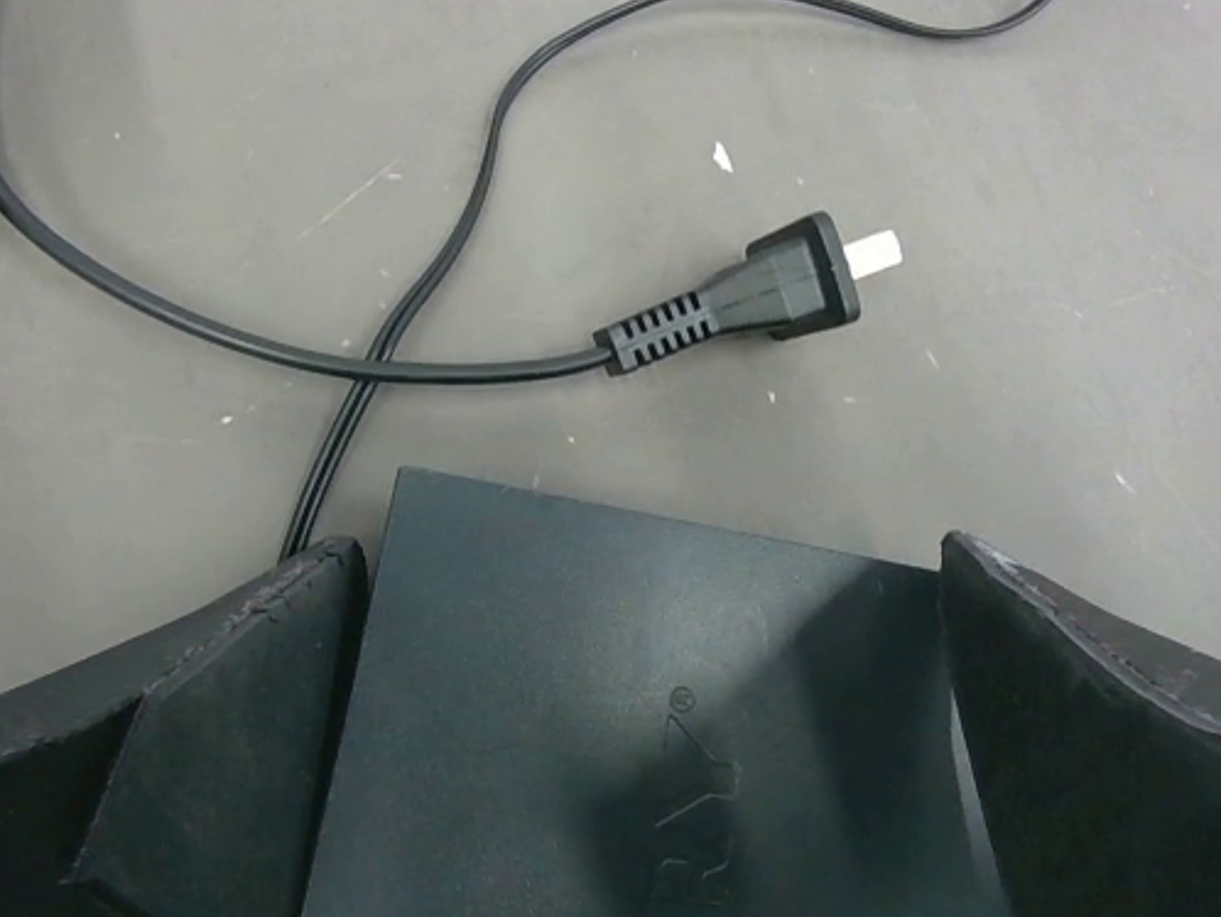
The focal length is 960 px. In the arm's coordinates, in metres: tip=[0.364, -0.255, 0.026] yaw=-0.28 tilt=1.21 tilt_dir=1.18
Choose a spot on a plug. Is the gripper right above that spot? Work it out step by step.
Plug: pixel (793, 285)
Going straight down, the gripper lands at: (656, 563)
Error right in the image ≈ 0.021 m
Error up in the image ≈ 0.046 m
Image right, in the arm's axes = (cos(yaw), sin(yaw)) = (cos(-0.28), sin(-0.28)) = (0.961, -0.276)
Image up, in the arm's axes = (-sin(yaw), cos(yaw)) = (0.276, 0.961)
Move = error right × image right + error up × image up = 0.021 × (0.961, -0.276) + 0.046 × (0.276, 0.961) = (0.033, 0.038) m
New position = tip + move = (0.364, -0.255) + (0.033, 0.038) = (0.397, -0.217) m
Length of the move = √(0.033² + 0.038²) = 0.050 m
Lined up (within 0.02 m)? 0.050 ≥ 0.02, so no
